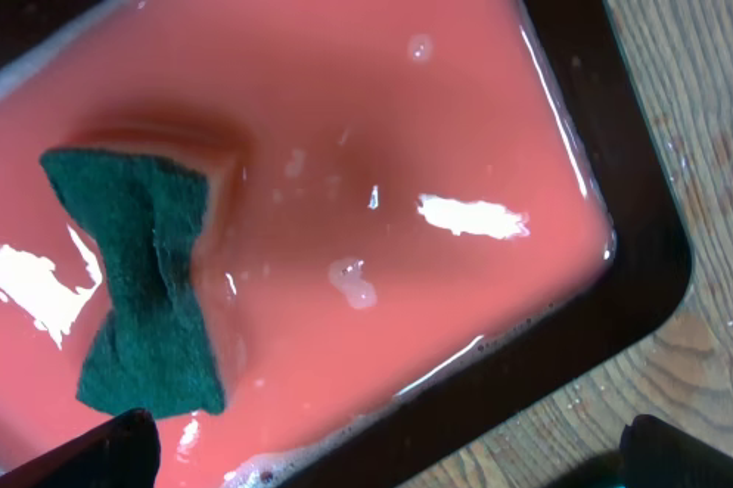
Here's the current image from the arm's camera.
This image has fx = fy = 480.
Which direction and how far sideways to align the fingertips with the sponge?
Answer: Left 7.4 cm
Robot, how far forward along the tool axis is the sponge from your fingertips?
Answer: 6.2 cm
